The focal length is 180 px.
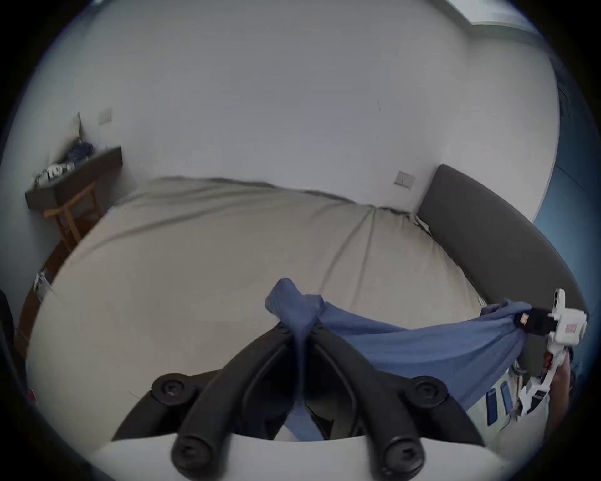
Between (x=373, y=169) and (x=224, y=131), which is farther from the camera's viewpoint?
(x=373, y=169)

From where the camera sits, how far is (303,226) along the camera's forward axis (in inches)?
29.90

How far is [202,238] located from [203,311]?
28.4 centimetres

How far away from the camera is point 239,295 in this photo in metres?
0.431

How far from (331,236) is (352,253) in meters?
0.116

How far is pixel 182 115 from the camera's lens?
68.6 centimetres

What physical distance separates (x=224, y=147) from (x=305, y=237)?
707 mm

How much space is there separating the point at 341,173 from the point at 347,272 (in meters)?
0.707

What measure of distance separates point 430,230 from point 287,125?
3.948 feet

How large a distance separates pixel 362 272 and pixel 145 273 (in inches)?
27.96

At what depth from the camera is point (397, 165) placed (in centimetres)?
102.5

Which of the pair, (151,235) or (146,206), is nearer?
(151,235)

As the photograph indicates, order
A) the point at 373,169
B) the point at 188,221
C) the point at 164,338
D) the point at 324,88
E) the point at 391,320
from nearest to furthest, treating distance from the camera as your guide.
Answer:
1. the point at 164,338
2. the point at 391,320
3. the point at 188,221
4. the point at 324,88
5. the point at 373,169

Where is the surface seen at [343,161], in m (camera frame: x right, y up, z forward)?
(0.258, 0.484, 0.996)

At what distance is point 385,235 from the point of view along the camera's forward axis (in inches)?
34.62

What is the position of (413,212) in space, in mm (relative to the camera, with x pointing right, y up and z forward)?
(930, 237, 1263)

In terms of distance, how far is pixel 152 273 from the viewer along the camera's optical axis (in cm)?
39.5

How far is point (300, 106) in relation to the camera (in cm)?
77.4

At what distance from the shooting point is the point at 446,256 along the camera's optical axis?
87.9 cm

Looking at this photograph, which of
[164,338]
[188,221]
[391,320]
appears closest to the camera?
[164,338]

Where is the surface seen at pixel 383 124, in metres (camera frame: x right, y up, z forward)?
(0.504, 0.710, 0.851)

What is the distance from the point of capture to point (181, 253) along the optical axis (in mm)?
482

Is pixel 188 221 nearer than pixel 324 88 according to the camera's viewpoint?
Yes
